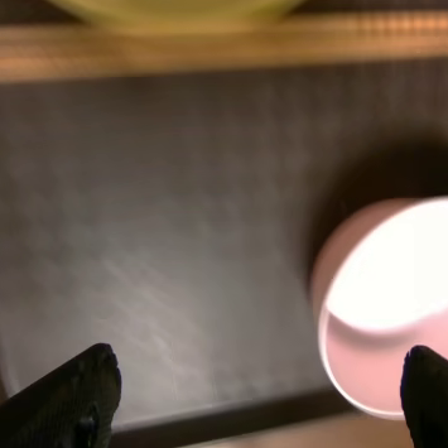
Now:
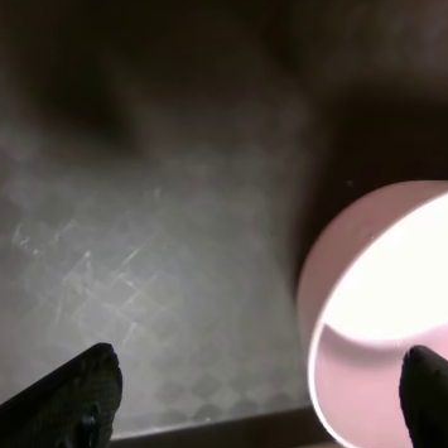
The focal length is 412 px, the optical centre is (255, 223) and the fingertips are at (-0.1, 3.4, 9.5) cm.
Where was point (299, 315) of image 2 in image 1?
[313, 312]
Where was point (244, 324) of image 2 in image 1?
[271, 321]
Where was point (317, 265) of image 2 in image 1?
[322, 270]
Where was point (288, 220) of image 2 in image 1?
[299, 238]
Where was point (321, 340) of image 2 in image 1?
[329, 327]
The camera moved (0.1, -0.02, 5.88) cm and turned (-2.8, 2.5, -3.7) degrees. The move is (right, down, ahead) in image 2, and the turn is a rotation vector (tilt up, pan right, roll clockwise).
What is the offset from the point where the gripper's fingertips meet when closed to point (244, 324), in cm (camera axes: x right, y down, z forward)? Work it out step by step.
In image 1: (271, 321)
Lens distortion: small
Without the rotation = (271, 321) rotated by (2.8, -2.5, 3.7) degrees = (247, 300)
Shift in y = 300 - 324 = -24 px
Pixels from centre = 300 - 223 = 77 px
Depth = (focal length × move down - pixels from centre × move ahead) / shift = (412 × (-0.02) - 77 × 5.88) / (-24) = (-8.24 - 452.76) / (-24) = -461 / (-24) = 19.2 cm
Right of the camera = (x - centre x) × depth / focal length = (244 - 255) × 19.2 / 412 = -0.5 cm
Down from the camera = (y - centre y) × depth / focal length = (324 - 223) × 19.2 / 412 = 4.7 cm
From the fingertips = (right, down, depth) - fingertips = (-0.5, 4.7, 19.2) - (-0.1, 3.4, 9.5) = (-0.4, 1.3, 9.7) cm
Between the fingers? no
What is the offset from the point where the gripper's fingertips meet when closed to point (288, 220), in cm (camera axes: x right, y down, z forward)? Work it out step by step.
In image 1: (299, 238)
Lens distortion: small
Without the rotation = (299, 238) rotated by (2.8, -2.5, 3.7) degrees = (280, 220)
Shift in x = 280 - 288 = -8 px, too small to triangulate
Depth by eye ≈ 17.1 cm
Right of the camera = (x - centre x) × depth / focal length = (288 - 255) × 17.1 / 412 = 1.4 cm
Down from the camera = (y - centre y) × depth / focal length = (220 - 223) × 17.1 / 412 = -0.1 cm
From the fingertips = (right, down, depth) - fingertips = (1.4, -0.1, 17.1) - (-0.1, 3.4, 9.5) = (1.5, -3.5, 7.6) cm
Between the fingers? no
